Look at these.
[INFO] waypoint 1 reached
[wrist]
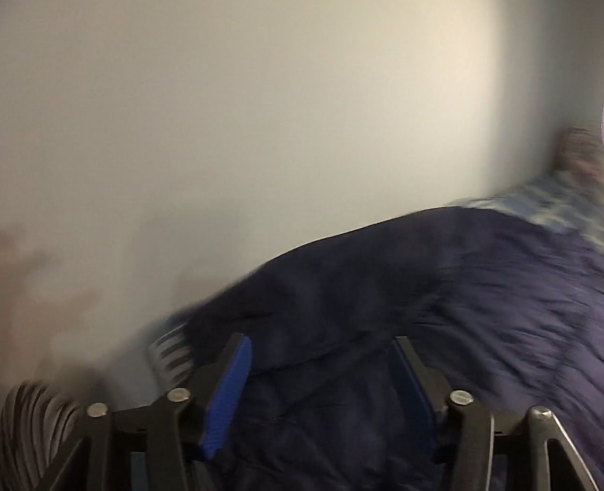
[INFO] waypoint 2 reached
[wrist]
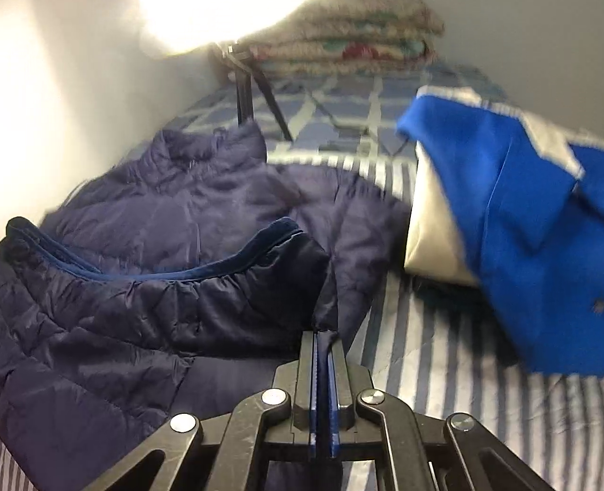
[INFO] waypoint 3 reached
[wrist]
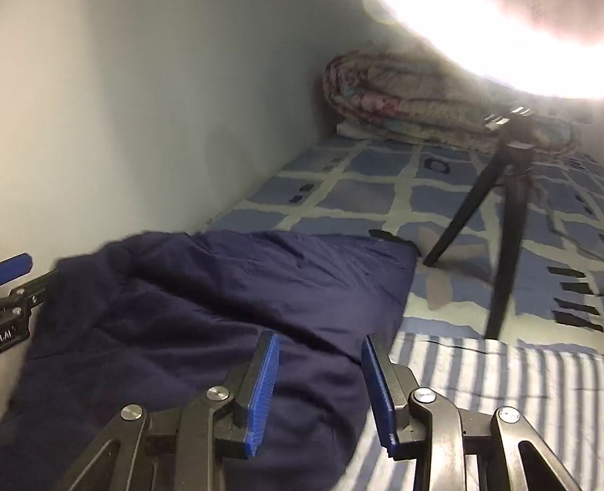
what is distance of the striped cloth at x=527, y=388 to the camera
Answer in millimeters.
156 millimetres
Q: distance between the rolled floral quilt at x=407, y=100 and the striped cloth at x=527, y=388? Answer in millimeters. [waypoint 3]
660 millimetres
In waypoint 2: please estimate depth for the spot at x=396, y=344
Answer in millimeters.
207 millimetres
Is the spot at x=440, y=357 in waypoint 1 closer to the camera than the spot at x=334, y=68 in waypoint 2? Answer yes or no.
yes
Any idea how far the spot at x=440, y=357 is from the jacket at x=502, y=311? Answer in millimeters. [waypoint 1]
126 millimetres
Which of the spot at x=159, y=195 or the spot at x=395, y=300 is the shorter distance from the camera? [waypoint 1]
the spot at x=159, y=195
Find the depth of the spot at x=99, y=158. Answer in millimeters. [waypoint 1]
253 millimetres
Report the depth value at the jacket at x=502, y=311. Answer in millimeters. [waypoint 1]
335 millimetres
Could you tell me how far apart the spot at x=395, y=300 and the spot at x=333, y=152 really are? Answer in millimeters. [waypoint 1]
232 millimetres
